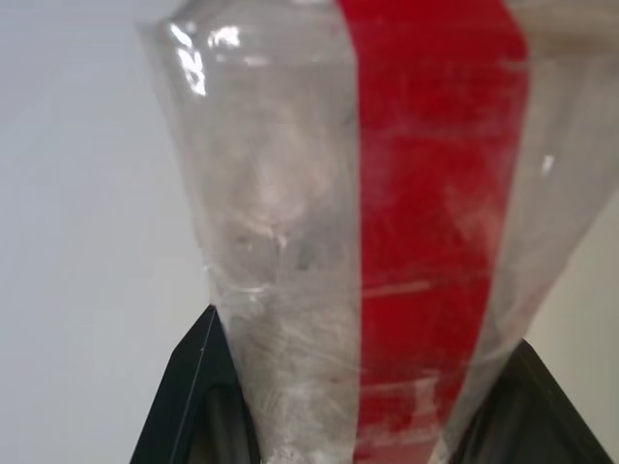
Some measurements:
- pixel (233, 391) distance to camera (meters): 0.064
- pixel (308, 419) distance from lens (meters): 0.068
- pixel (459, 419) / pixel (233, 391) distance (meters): 0.041
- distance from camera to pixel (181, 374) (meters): 0.065
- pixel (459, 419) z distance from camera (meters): 0.069
